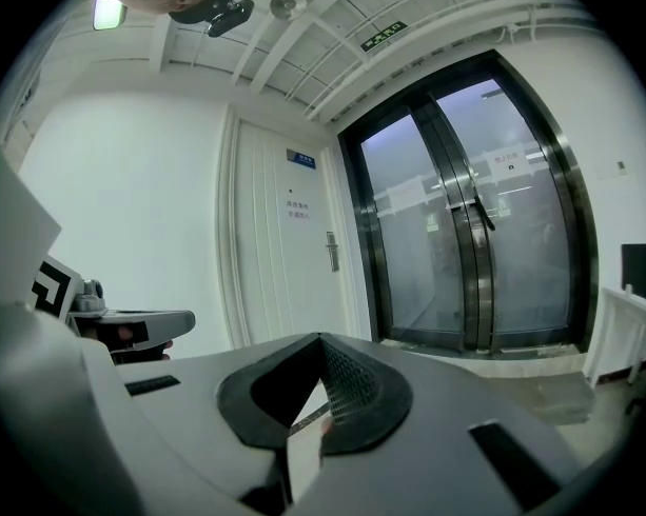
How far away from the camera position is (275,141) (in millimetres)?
1048

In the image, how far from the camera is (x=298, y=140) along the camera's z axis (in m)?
1.200

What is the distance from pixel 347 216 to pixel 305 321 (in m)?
0.975

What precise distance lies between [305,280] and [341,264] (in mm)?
387

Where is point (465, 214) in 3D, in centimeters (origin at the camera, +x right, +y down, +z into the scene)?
(104.4, -31.6, 91.2)

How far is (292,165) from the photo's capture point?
3.727 feet

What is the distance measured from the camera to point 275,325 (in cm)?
89.8

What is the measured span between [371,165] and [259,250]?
1.380 m

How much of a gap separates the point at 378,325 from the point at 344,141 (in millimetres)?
2040

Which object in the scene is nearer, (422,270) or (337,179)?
(422,270)

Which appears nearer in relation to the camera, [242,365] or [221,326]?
[242,365]

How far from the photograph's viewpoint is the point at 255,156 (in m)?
0.929

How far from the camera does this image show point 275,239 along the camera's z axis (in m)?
0.980

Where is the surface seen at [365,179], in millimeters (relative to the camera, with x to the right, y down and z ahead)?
(443, -820, 1525)

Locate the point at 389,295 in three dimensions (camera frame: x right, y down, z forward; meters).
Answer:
(0.643, 0.363, 1.453)

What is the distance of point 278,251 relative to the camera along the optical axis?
98.6 cm

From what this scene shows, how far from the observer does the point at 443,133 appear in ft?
2.943

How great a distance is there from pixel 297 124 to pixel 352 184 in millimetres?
798

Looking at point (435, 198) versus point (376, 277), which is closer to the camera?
point (435, 198)

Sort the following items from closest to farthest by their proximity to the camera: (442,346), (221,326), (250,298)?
1. (221,326)
2. (250,298)
3. (442,346)

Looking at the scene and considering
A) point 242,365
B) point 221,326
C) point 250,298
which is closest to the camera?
point 242,365

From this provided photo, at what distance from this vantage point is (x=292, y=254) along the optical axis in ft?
3.450

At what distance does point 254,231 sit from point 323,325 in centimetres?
82.6
